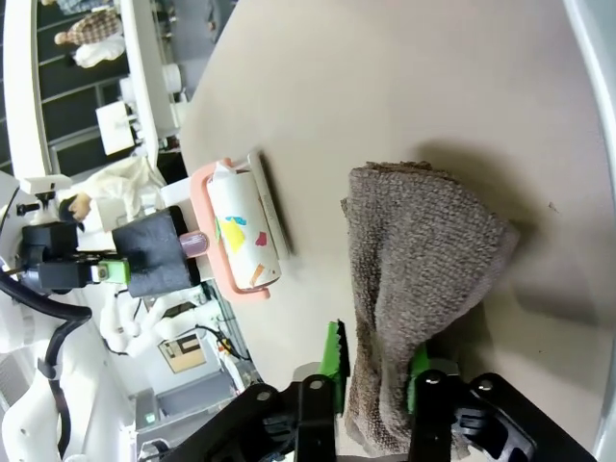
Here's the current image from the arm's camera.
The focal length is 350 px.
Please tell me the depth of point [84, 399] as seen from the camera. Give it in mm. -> about 3291 mm
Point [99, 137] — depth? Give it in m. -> about 5.150 m
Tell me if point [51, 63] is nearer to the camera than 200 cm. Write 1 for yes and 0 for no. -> 0
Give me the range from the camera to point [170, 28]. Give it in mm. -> about 3597 mm
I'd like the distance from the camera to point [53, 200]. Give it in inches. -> about 14.1 in
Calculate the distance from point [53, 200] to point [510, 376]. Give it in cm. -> about 47.9 cm
